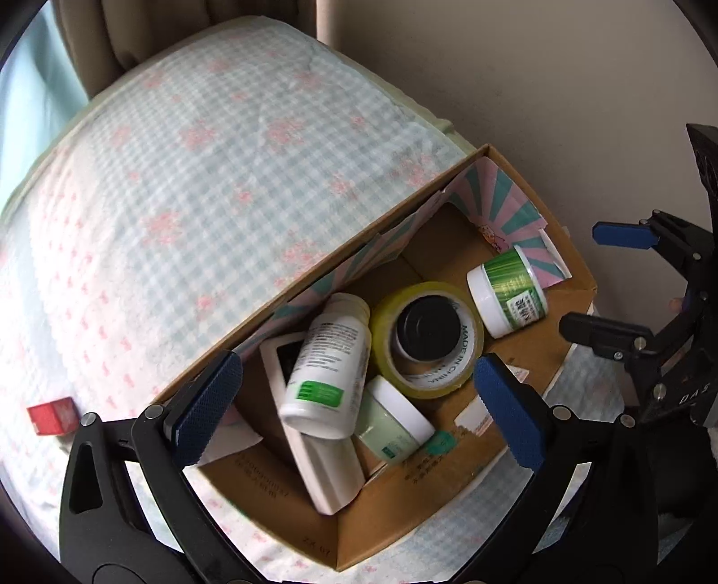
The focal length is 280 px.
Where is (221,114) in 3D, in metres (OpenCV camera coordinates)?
(-0.174, -0.202, 0.273)

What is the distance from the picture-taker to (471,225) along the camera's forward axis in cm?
27.5

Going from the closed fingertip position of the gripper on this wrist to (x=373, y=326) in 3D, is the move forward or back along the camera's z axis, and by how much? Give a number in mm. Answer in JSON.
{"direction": "forward", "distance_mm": 77}

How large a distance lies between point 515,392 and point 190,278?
0.265 metres

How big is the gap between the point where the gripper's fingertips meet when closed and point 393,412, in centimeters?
7.4

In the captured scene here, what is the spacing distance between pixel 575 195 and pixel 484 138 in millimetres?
209

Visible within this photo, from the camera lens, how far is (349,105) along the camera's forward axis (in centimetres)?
30.4

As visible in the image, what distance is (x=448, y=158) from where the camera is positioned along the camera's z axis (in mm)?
291

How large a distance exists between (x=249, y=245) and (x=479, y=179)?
0.221 m

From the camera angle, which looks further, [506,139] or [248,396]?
[506,139]

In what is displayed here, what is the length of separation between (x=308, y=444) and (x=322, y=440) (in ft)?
0.047

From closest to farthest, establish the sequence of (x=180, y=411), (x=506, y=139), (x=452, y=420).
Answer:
(x=180, y=411)
(x=452, y=420)
(x=506, y=139)

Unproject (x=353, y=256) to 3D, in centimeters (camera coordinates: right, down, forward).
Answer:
(-0.4, -1.1, 17.2)

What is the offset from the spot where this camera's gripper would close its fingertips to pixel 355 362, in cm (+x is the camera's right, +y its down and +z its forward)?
(-0.3, 2.2, 4.6)

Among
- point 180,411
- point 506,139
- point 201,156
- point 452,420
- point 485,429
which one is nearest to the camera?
point 180,411

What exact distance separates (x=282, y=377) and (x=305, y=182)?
0.619ft

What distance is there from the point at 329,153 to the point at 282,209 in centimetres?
8.2

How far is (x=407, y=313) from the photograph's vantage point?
0.210m

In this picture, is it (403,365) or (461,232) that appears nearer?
(403,365)

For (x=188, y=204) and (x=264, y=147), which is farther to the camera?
(x=264, y=147)

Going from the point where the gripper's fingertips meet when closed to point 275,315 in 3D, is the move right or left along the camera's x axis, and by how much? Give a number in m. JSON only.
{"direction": "left", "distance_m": 0.049}

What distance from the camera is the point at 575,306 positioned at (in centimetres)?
19.0

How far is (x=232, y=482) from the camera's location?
0.416 feet

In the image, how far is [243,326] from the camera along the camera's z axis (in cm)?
13.9

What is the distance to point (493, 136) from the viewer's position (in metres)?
0.440

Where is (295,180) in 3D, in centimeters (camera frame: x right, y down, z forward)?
(-6.6, -9.7, 26.8)

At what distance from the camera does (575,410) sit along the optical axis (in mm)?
249
